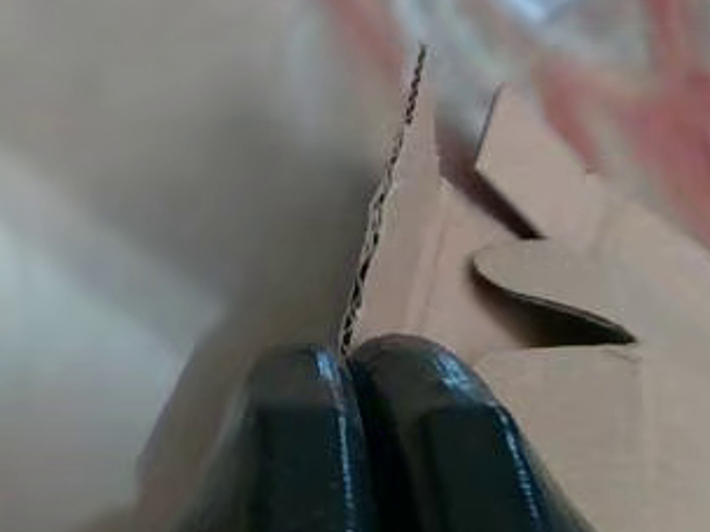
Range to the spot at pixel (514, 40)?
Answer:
22.6 centimetres from the camera.
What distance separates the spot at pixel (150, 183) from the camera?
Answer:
The camera is 14.3 centimetres from the spot at pixel (150, 183).
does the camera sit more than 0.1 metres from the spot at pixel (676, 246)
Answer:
yes
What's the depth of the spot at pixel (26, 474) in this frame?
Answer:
The spot at pixel (26, 474) sits about 10.9 centimetres away.
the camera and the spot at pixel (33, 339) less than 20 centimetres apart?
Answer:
yes
